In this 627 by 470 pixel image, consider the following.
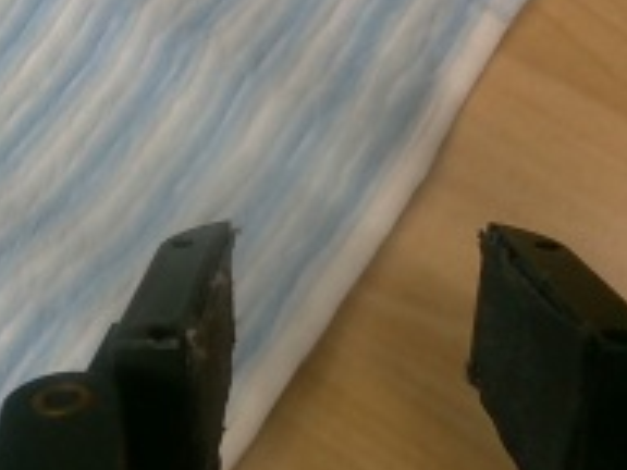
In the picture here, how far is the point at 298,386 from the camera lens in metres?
0.154

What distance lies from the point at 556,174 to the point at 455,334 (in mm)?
44

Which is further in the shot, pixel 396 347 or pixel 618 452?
pixel 396 347

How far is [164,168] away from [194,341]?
0.313 feet

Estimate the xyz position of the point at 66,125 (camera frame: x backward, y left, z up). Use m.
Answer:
(-0.167, 0.059, 0.026)

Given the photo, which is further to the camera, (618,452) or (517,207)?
(517,207)

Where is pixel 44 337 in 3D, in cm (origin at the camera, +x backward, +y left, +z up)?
(-15.6, 6.0, -2.3)

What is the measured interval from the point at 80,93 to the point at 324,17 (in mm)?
62

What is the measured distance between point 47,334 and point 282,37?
0.088m

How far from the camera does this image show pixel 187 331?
0.075m

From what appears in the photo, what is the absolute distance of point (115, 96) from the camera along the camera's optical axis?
0.554 feet

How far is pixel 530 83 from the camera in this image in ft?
0.553

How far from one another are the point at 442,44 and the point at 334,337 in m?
0.074

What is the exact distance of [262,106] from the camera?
0.168m

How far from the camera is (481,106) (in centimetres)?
16.8

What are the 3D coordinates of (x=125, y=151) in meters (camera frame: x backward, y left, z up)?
(-0.166, 0.044, 0.020)

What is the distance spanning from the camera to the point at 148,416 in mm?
73

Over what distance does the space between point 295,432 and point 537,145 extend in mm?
85

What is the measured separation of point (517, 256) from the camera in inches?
3.73

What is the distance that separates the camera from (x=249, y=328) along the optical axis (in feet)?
0.513

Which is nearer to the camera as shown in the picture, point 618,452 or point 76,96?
point 618,452
